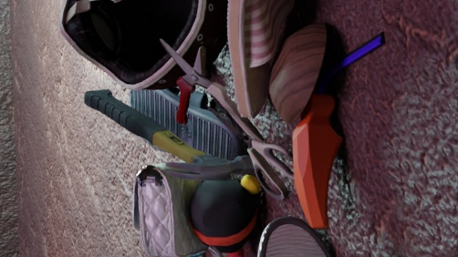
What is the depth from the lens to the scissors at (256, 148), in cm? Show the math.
Edge pixels: (208, 89), (283, 199)
Physical size across the line of sight ≈ 17.1 cm
Size in the image = √((283 − 208)² + (199 − 89)²) = 133 px
Focal length ≈ 840 px
Depth = focal length × physical size / size in the image = 840 × 17.1 / 133 = 108.0 cm
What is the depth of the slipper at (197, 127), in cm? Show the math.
Edge pixels: (139, 90), (239, 156)
Physical size across the line of sight ≈ 18.2 cm
Size in the image = √((239 − 139)² + (156 − 90)²) = 120 px
Depth = focal length × physical size / size in the image = 840 × 18.2 / 120 = 127.4 cm
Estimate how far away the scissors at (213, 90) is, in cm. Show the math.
Edge pixels: (161, 39), (263, 143)
Physical size across the line of sight ≈ 19.2 cm
Size in the image = √((263 − 161)² + (143 − 39)²) = 146 px
Depth = focal length × physical size / size in the image = 840 × 19.2 / 146 = 110.5 cm
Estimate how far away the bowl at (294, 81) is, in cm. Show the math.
Edge pixels: (322, 23), (284, 121)
Physical size across the line of sight ≈ 11.9 cm
Size in the image = √((322 − 284)² + (121 − 23)²) = 105 px
Depth = focal length × physical size / size in the image = 840 × 11.9 / 105 = 95.2 cm
